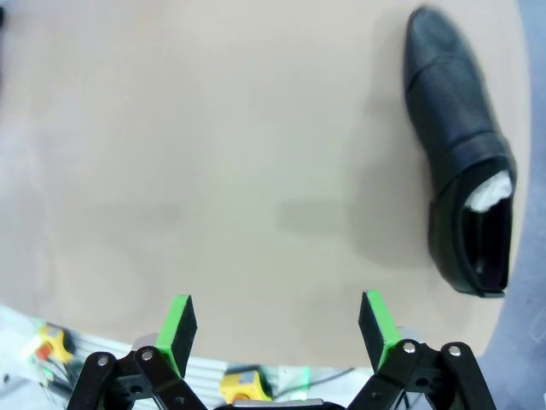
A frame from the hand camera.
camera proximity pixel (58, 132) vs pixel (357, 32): pixel (357, 32)
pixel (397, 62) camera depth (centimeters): 26.4
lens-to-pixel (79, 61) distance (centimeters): 30.2
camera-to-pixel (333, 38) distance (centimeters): 26.7
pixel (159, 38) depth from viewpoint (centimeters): 28.6
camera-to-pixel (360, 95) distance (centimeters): 27.7
